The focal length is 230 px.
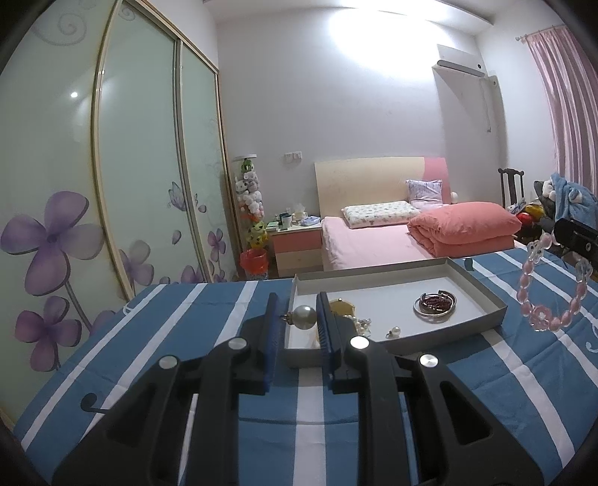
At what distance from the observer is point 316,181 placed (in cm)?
221.0

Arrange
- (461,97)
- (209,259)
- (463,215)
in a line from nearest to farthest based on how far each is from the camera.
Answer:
(463,215), (209,259), (461,97)

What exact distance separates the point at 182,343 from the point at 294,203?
6.772ft

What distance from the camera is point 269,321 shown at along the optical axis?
0.092m

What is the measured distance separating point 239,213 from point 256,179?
0.418 metres

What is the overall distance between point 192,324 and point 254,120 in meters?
2.203

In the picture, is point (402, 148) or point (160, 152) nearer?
point (160, 152)

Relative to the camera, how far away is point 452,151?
6.648ft

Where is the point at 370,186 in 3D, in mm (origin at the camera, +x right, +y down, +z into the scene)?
(711, -561, 2140)

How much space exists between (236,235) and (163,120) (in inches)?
55.04

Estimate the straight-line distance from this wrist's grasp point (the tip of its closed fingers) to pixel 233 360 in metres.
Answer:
0.068

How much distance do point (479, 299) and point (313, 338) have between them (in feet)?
0.943

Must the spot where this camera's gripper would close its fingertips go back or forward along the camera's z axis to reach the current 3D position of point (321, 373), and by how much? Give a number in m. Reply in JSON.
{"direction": "forward", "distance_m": 0.112}

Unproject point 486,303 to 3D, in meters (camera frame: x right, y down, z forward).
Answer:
(0.305, 0.097, 0.272)

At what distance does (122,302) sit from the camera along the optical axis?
0.715 meters

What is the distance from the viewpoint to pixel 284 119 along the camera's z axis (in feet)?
6.711

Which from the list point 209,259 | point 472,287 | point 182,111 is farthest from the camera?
point 209,259

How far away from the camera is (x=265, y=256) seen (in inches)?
80.48

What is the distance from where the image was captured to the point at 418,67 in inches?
69.25

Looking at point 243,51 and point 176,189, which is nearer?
point 176,189

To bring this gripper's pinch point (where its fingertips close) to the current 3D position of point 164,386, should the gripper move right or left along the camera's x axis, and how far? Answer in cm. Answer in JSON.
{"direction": "left", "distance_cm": 3.9}

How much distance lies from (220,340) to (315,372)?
15.8cm

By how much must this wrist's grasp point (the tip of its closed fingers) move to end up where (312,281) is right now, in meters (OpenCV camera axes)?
(0.027, 0.037, 0.304)

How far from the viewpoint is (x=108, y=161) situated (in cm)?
69.5

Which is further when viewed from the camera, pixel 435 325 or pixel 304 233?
pixel 304 233

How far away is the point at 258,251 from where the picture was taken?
2.122m

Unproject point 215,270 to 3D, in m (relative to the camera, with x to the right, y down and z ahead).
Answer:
(-0.666, 0.212, 1.742)
